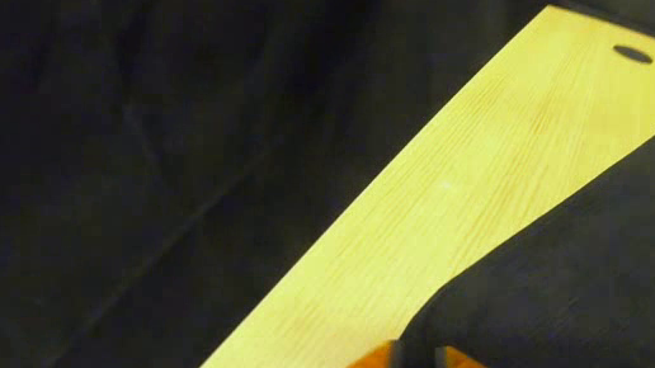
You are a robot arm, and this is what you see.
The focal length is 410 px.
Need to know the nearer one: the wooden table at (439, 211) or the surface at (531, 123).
The nearer one is the wooden table at (439, 211).
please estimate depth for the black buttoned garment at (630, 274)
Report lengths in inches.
5.6 inches, roughly.
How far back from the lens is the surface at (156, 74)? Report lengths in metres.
Looks like 0.286 metres.
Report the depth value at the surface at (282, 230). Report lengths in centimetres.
I'd say 52.7 centimetres.
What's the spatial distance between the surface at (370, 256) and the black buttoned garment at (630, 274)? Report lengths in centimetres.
Around 12.5 centimetres, point to point.
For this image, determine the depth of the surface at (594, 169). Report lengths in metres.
It's 0.211 metres away.
